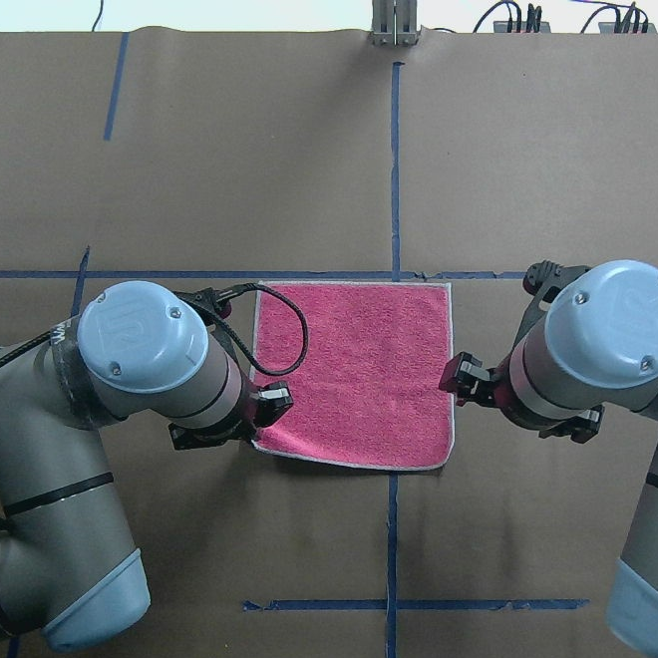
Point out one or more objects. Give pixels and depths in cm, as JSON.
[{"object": "aluminium profile post", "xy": [393, 23], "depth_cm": 99.2}]
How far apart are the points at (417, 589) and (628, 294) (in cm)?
46.8
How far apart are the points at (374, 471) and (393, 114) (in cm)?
50.6
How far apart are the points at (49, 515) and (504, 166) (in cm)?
71.5
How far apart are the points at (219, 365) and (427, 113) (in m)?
0.587
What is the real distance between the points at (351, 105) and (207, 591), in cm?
66.9
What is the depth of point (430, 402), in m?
0.833
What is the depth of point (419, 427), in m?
0.824
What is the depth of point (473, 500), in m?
0.795
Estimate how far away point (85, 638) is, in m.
0.480
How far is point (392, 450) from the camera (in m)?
0.814
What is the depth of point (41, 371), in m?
0.481
